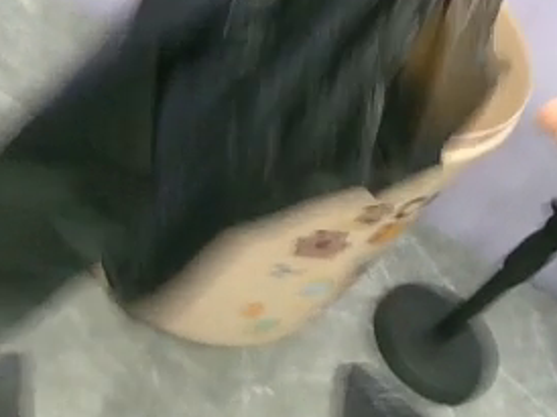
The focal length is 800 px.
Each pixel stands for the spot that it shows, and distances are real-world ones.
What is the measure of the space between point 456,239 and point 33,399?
477 mm

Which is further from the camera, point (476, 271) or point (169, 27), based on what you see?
point (476, 271)

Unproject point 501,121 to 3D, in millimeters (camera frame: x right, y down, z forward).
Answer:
(120, -46, 448)

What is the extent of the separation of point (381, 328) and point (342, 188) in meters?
0.449

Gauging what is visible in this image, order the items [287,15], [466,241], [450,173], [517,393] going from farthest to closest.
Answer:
1. [466,241]
2. [517,393]
3. [450,173]
4. [287,15]

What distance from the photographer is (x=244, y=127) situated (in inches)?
7.58

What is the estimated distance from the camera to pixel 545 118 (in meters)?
0.551

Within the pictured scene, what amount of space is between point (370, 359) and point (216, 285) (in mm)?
185

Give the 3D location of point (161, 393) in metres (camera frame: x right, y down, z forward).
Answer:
(-0.079, 0.125, 0.524)

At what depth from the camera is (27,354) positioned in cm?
50.0

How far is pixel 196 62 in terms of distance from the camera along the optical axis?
0.639ft

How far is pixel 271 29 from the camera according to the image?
0.186 metres

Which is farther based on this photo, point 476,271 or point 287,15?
point 476,271

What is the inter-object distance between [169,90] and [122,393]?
35.6 cm

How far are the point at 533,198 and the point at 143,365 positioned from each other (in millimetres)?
416

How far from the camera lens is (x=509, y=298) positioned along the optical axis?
738 mm

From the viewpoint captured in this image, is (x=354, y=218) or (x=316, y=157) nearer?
(x=316, y=157)

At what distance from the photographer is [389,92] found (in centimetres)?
19.4

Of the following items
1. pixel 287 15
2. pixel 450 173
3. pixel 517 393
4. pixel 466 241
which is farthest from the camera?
pixel 466 241

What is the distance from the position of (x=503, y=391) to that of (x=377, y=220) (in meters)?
0.284

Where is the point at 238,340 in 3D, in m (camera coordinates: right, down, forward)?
(-0.028, 0.092, 0.549)

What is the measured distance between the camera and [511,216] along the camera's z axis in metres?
0.783

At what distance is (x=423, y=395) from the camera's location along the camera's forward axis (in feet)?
2.029
